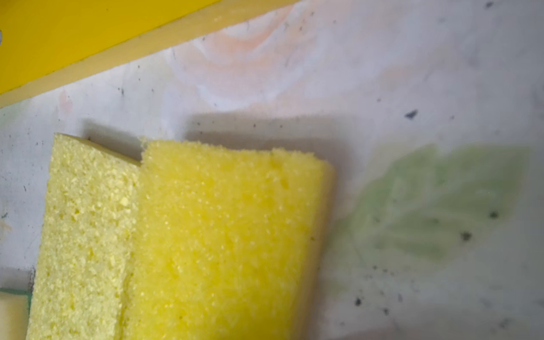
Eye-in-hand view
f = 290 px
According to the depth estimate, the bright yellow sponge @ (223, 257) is 86 millimeters from the camera.
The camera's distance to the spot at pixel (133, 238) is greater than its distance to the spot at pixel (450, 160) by 32 millimeters.
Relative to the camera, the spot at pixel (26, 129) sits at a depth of 195 millimeters.
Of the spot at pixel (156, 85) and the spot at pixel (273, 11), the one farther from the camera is the spot at pixel (156, 85).
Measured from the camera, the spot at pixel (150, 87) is 139 millimeters away.
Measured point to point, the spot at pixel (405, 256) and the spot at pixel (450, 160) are 27 millimeters apart.
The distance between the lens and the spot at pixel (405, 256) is 83 millimeters.
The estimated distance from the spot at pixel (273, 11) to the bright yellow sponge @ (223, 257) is 83 millimeters.
